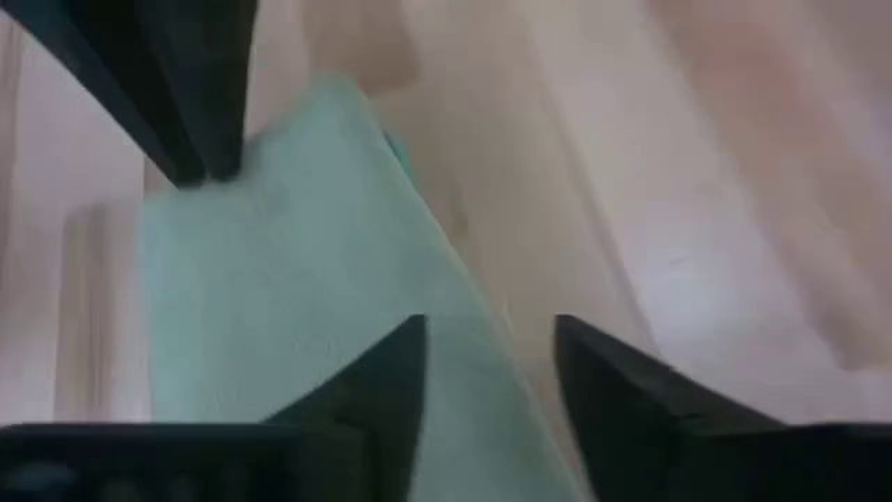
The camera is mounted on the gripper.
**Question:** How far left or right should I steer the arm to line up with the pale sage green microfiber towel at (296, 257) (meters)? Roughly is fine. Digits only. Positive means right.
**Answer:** -0.07

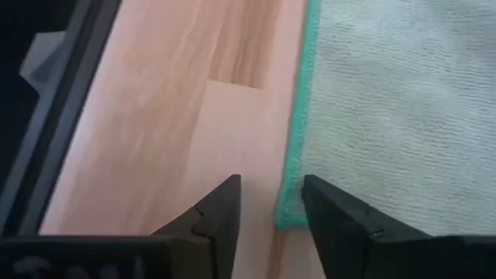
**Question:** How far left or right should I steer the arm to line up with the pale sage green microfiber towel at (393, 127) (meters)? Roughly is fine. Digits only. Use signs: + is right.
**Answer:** +0.06

